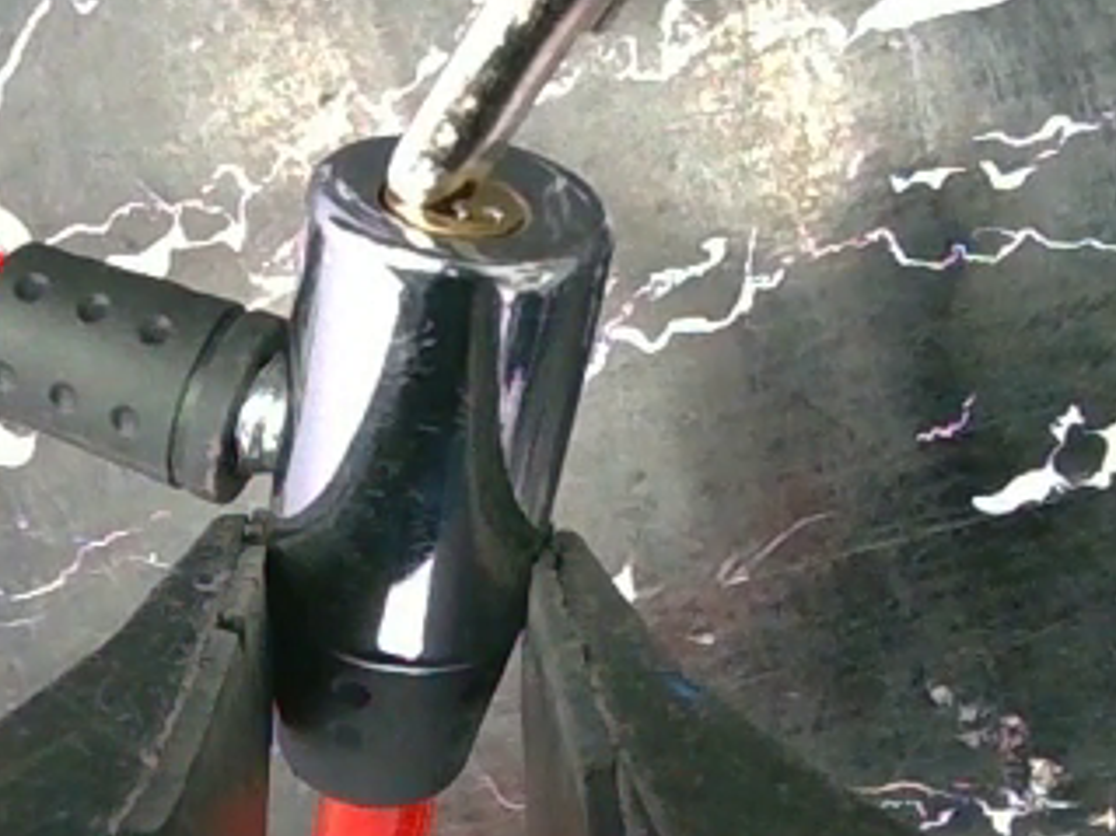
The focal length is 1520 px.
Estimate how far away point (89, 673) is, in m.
0.101
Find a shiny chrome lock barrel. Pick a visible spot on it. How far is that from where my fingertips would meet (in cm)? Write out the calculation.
Where the fingertips would meet: at (399, 552), depth ≈ 14.9 cm
Shiny chrome lock barrel: at (446, 302), depth ≈ 11.1 cm
Forward = object depth − fingertip depth = 11.1 − 14.9 = -3.8 cm
Right of the fingertips ≈ 0.4 cm
Down from the fingertips ≈ -2.3 cm
Straight-line distance = √(forward² + right² + down²) = √((-3.8)² + 0.4² + (-2.3)²) = 4.5 cm
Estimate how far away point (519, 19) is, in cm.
10.5
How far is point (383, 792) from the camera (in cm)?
14.1
